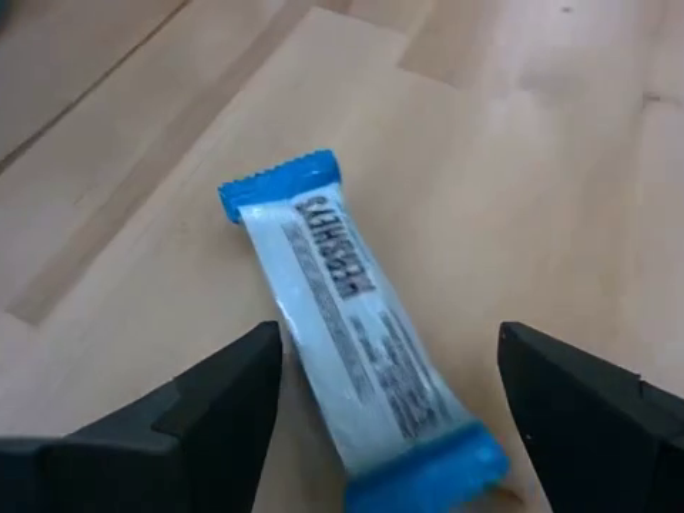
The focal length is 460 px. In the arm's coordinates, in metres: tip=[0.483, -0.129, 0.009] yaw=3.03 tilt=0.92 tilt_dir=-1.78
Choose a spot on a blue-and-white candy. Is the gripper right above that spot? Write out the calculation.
Blue-and-white candy: at (349, 328)
Where the gripper would land: (392, 341)
Error right in the picture ~ -0.011 m
Error up in the picture ~ 0.000 m
Picture right, in the arm's axes = (cos(yaw), sin(yaw)) = (cos(3.03), sin(3.03)) = (-0.994, 0.111)
Picture up, in the arm's axes = (-sin(yaw), cos(yaw)) = (-0.111, -0.994)
Move = error right * picture right + error up * picture up = -0.011 * (-0.994, 0.111) + 0.000 * (-0.111, -0.994) = (0.011, -0.001) m
Goal = tip + move = (0.483, -0.129) + (0.011, -0.001) = (0.494, -0.130) m
Length of the move = sqrt(0.011**2 + (-0.001)**2) = 0.011 m
Lined up (within 0.02 m)? 0.011 < 0.02, so yes
